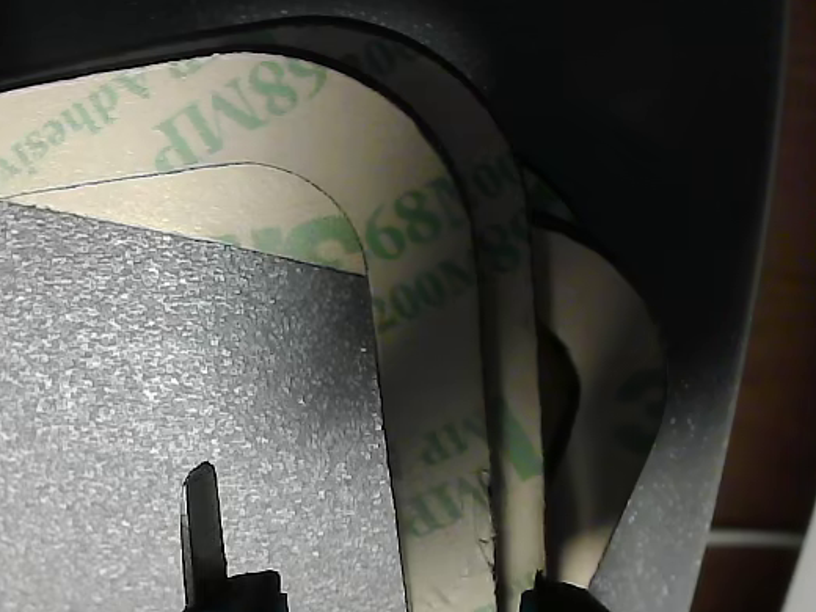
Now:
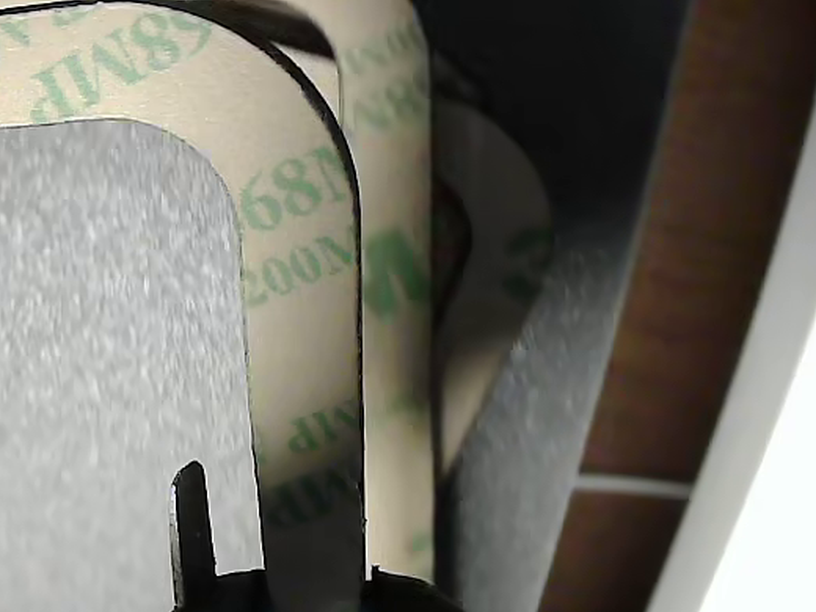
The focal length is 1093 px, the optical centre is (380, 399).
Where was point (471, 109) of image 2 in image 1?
[567, 246]
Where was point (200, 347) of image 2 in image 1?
[286, 511]
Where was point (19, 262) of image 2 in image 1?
[76, 432]
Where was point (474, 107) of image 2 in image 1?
[571, 243]
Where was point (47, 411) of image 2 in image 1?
[126, 582]
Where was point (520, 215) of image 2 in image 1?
[630, 360]
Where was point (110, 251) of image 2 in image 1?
[176, 417]
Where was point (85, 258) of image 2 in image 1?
[148, 425]
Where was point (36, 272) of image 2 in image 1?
[96, 441]
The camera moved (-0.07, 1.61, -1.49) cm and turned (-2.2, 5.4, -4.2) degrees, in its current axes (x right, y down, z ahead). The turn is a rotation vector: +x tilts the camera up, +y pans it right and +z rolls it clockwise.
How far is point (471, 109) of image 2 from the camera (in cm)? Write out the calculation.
Same point in image 1: (567, 246)
Lens distortion: too large to triangulate
Depth ≈ 12.8 cm
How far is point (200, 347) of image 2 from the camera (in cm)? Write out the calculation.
Same point in image 1: (286, 511)
Lens distortion: small
Corrected for the turn = (286, 511) rotated by (2.2, -5.4, 4.2) degrees = (175, 459)
Parallax in y = 459 - 347 = 112 px
Pixels from centre = 459 - 399 = 60 px
Depth = (focal length · move down - pixels from centre · move ahead) / parallax = (1093 · 1.61 - 60 · (-1.49)) / 112 = (1759.73 - (-89.4)) / 112 = 1849.13 / 112 = 16.5 cm
